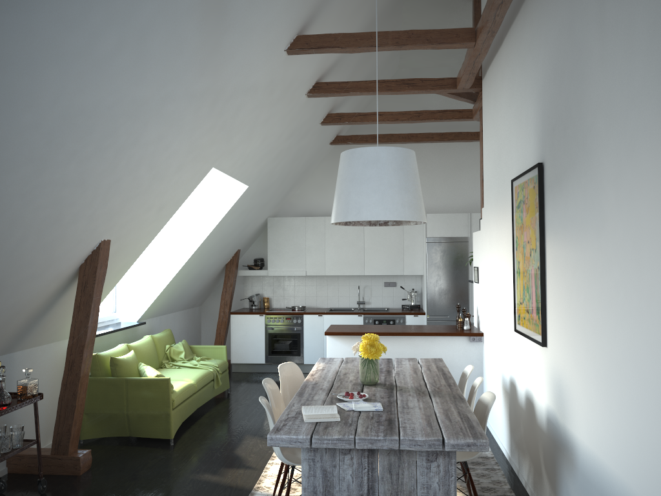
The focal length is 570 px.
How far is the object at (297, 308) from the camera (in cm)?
895.8
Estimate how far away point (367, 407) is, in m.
3.507
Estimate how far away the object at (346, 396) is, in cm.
372.0
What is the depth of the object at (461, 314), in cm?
640.0
